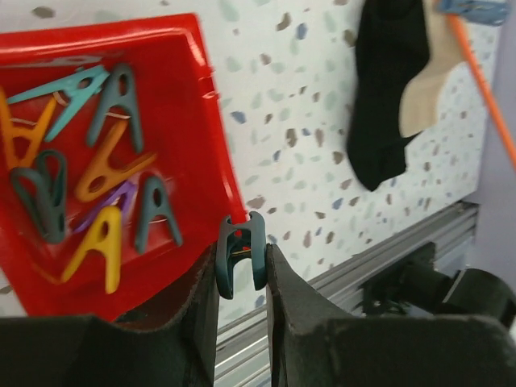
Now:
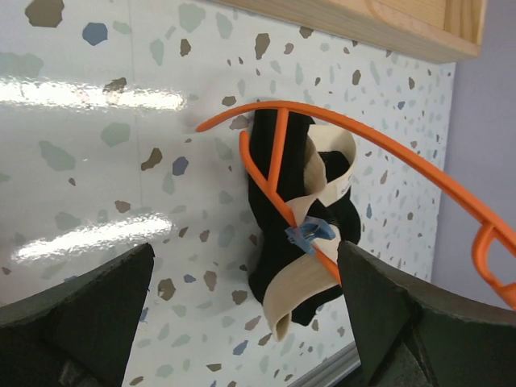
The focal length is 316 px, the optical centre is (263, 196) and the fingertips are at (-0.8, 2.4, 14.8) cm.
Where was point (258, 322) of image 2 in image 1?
[350, 184]
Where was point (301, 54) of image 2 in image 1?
out of view
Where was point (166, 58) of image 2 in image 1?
out of view
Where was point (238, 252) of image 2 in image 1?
[337, 117]
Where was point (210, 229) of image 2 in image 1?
[320, 91]
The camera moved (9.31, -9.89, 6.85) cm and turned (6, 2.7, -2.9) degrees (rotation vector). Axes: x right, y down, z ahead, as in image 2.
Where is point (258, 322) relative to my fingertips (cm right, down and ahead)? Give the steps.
In image 1: (350, 184)
Lens distortion: small
Corrected for the turn = (350, 184) rotated by (-6, -2.7, 2.9) degrees = (334, 221)
Parallax in y = 221 - 322 = -101 px
Pixels from centre = 221 - 196 = 25 px
Depth = (focal length * move down - pixels from centre * move ahead) / parallax = (316 * (-9.89) - 25 * 6.85) / (-101) = (-3125.24 - 171.25) / (-101) = -3296.49 / (-101) = 32.6 cm
Right of the camera = (x - centre x) * depth / focal length = (258 - 263) * 32.6 / 316 = -0.5 cm
Down from the camera = (y - centre y) * depth / focal length = (322 - 196) * 32.6 / 316 = 13.0 cm
From the fingertips = (right, down, depth) - fingertips = (-0.5, 13.0, 32.6) - (-0.8, 2.4, 14.8) = (0.3, 10.6, 17.8) cm
If I closed now, would that point be between the fingertips? no
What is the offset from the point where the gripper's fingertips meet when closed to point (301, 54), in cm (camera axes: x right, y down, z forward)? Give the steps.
In image 1: out of view, so can't triangulate
Depth by eye ≈ 30.3 cm
Right of the camera = (x - centre x) * depth / focal length = (301 - 263) * 30.3 / 316 = 3.6 cm
Down from the camera = (y - centre y) * depth / focal length = (54 - 196) * 30.3 / 316 = -13.6 cm
From the fingertips = (right, down, depth) - fingertips = (3.6, -13.6, 30.3) - (-0.8, 2.4, 14.8) = (4.4, -16.0, 15.5) cm
If I closed now, would that point be between the fingertips? no
